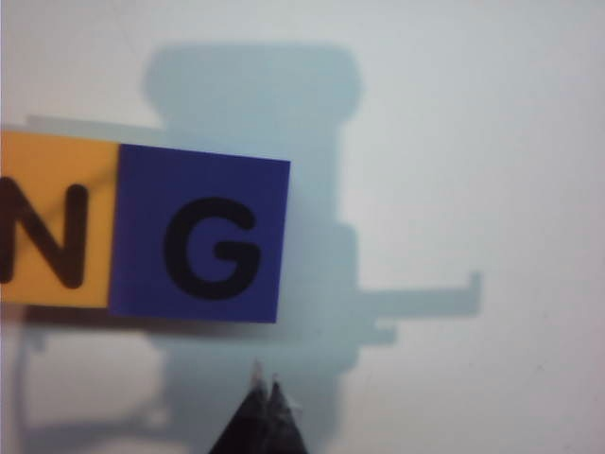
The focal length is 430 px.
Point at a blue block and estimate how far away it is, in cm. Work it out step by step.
Pixel: (200, 217)
Edges: (115, 228), (281, 243)
Size in pixels = √((281 − 115)² + (243 − 228)²) = 167 px
Physical size ≈ 5.3 cm
Distance = focal length × physical size / size in pixels = 430 × 5.3 / 167 = 13.6 cm
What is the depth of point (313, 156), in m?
0.193
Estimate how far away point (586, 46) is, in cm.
20.0
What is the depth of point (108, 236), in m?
0.137
